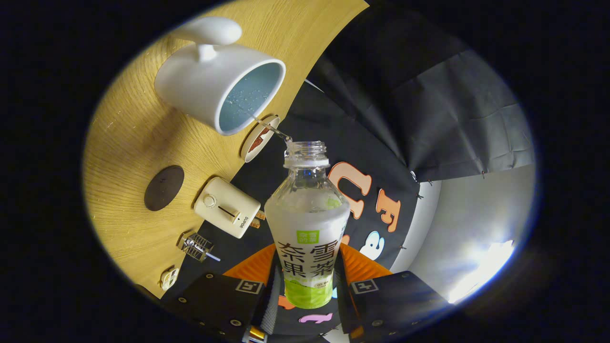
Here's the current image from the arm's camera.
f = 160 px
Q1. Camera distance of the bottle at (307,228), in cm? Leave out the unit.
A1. 8.0

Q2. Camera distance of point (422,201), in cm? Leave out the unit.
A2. 134.2

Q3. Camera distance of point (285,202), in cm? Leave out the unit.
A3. 8.5

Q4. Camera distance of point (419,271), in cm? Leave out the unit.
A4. 127.2

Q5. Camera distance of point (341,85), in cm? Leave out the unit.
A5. 74.1

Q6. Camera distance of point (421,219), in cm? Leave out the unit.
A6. 130.6

